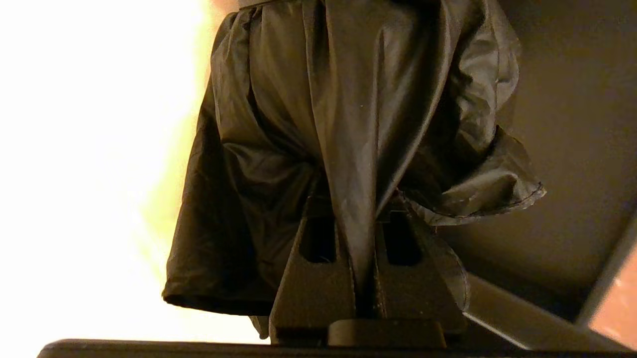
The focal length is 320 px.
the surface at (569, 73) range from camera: 31.5 centimeters
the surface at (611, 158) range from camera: 33.3 centimeters
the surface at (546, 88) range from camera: 33.3 centimeters
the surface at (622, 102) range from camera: 30.4 centimeters
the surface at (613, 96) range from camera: 30.5 centimeters
